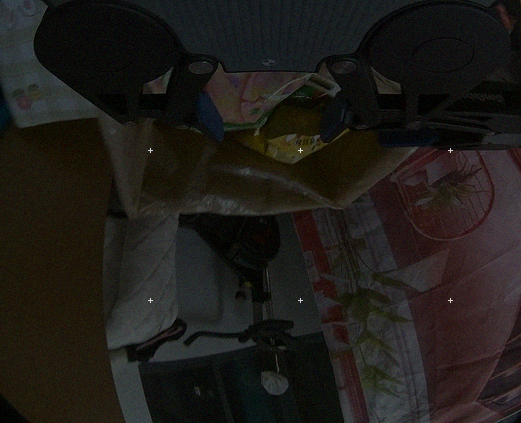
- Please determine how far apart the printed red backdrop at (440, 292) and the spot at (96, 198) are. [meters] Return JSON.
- {"estimate_m": 1.085}
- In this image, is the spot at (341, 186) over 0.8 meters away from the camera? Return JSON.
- {"estimate": false}
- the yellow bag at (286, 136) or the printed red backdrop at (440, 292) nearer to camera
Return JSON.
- {"estimate": "yellow bag"}
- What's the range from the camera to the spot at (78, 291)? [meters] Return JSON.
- {"estimate_m": 0.319}
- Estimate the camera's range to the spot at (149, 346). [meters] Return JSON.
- {"estimate_m": 0.622}
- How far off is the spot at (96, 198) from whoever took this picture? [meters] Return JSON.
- {"estimate_m": 0.436}
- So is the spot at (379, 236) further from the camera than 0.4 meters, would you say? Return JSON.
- {"estimate": true}
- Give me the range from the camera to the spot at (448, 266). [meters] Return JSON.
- {"estimate_m": 0.673}
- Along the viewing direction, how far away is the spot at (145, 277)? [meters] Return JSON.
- {"estimate_m": 0.555}
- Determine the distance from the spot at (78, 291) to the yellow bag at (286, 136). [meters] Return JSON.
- {"estimate_m": 0.441}
